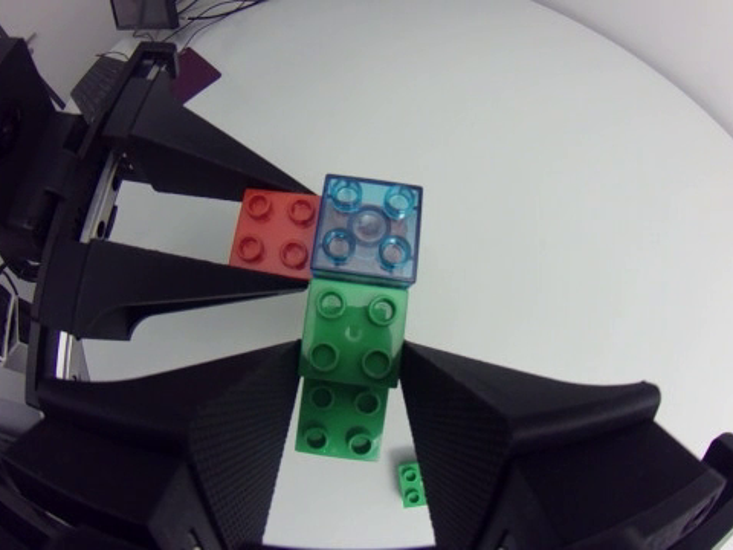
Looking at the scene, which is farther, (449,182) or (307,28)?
(307,28)

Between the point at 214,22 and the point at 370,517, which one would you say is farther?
the point at 214,22

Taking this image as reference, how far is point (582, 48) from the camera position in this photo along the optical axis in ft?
1.164

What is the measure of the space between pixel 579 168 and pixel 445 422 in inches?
12.53

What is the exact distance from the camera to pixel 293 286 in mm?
114

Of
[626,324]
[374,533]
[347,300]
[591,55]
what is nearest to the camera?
[347,300]

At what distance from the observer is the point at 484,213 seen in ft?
0.928

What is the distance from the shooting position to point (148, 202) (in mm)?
373

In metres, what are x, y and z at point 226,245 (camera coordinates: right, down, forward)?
(-0.136, -0.028, 0.319)

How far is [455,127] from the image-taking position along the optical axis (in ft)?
1.068

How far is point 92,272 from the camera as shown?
78 millimetres

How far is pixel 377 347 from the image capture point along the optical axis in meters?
0.100

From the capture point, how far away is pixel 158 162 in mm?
110

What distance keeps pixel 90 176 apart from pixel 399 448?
9.42 inches

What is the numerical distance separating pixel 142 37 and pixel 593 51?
112.0 cm

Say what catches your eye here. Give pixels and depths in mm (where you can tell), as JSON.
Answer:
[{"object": "clear blue brick", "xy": [368, 226]}, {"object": "green brick", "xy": [348, 359], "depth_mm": 101}]

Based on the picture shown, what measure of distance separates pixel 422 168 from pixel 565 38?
357 millimetres

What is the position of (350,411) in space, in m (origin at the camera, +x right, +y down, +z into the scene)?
(-0.005, 0.045, 0.107)
